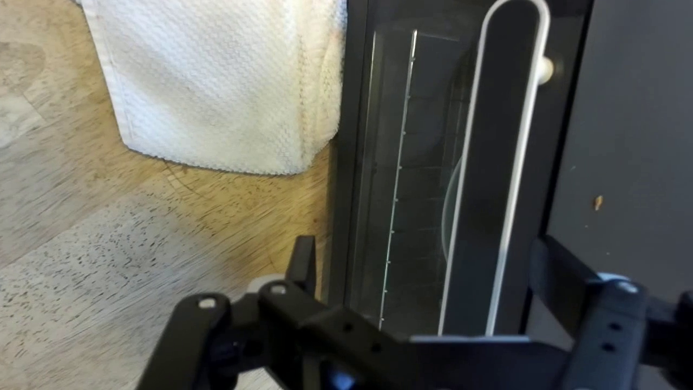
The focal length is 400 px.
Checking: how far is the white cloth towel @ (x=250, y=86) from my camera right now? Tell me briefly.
The white cloth towel @ (x=250, y=86) has a depth from the camera of 28.8 cm.
